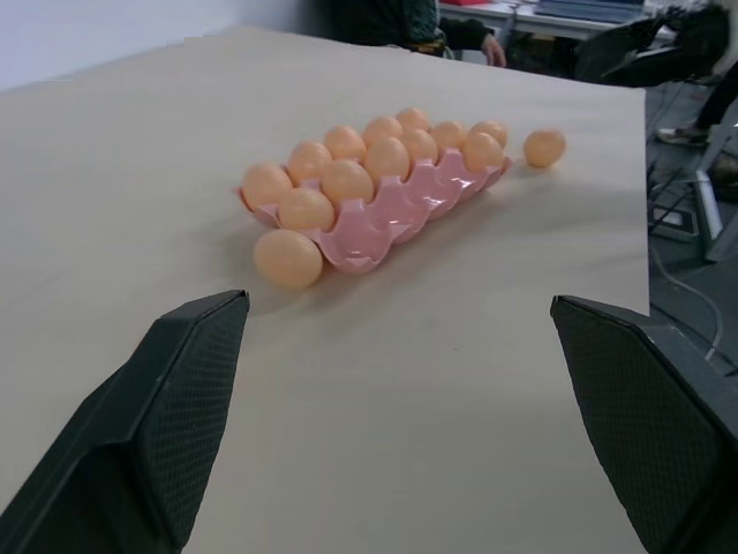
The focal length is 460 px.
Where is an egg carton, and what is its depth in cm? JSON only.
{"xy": [364, 231], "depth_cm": 29.7}
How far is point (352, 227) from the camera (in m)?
0.30
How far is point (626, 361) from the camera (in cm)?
7.5
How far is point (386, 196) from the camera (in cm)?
31.2
